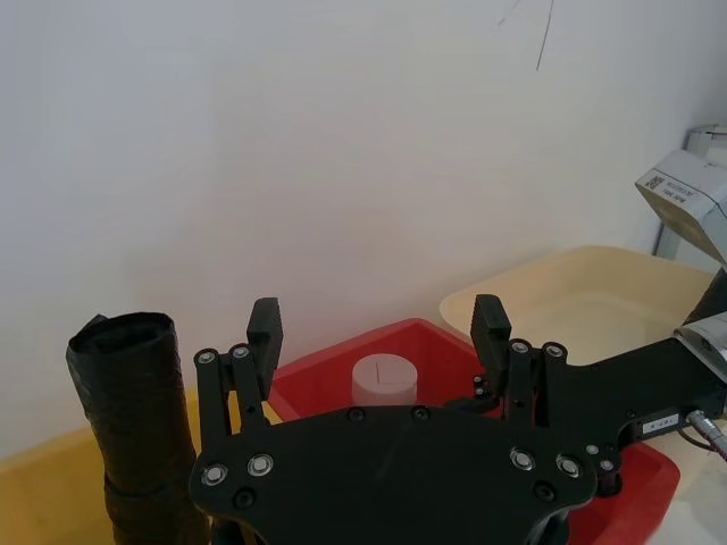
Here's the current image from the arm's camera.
Prompt: How far apart, point to point, are the surface at column 440, row 471 and the surface at column 448, row 393?
Response: ~35.5 centimeters.

Prompt: Given 30 centimeters, is the surface at column 526, row 164 nearer the camera than that?
Response: Nope.

Prompt: Who's closer to the camera, the surface at column 172, row 362 or the surface at column 28, row 291?
Response: The surface at column 172, row 362.

